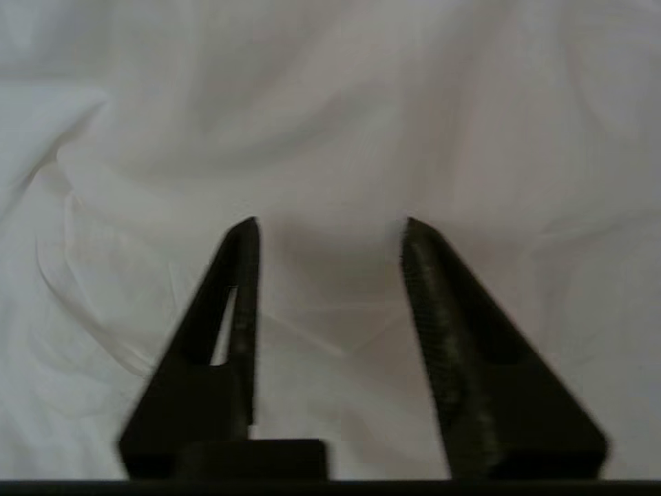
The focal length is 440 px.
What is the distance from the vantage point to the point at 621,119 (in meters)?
0.16

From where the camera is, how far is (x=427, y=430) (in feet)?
0.59

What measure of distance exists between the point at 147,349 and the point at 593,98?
0.19m

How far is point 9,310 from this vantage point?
20.1 centimetres

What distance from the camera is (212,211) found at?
162 millimetres

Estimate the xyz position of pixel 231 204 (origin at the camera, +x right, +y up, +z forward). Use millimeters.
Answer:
(-37, 16, 160)

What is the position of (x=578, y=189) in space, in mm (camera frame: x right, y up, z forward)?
(85, 20, 160)

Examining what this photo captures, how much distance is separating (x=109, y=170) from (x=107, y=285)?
47 mm

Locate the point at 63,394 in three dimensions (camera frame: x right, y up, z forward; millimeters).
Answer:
(-122, -67, 194)

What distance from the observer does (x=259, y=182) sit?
0.16 m

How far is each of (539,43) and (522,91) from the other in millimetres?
16

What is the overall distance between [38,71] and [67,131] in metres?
0.03

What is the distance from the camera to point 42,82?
0.18 m

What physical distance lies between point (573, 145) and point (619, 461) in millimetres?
112

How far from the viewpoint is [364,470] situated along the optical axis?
17.8cm

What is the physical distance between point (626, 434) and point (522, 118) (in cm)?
11.8

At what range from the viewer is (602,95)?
15.8 centimetres

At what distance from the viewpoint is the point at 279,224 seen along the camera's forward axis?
0.15 meters
